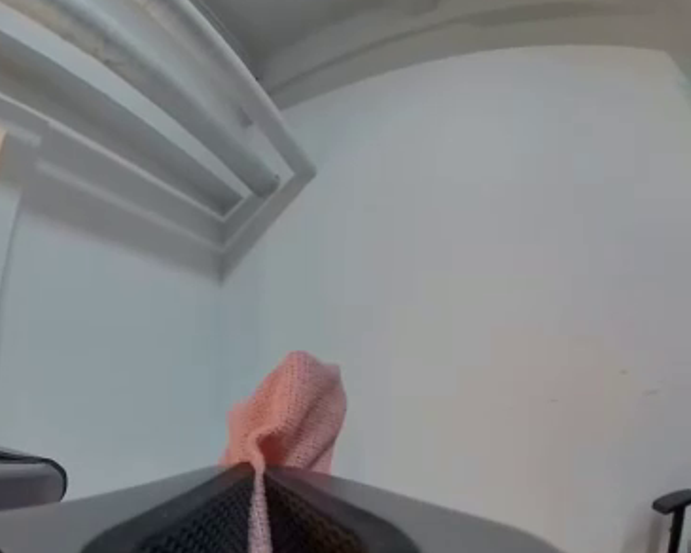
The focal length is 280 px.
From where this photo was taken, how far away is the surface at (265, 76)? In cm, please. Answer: 173.2 centimeters.
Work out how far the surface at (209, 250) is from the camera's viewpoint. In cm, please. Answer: 128.7 centimeters.
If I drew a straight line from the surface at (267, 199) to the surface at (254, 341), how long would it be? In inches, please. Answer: 27.4 inches.
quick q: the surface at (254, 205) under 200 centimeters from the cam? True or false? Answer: True.
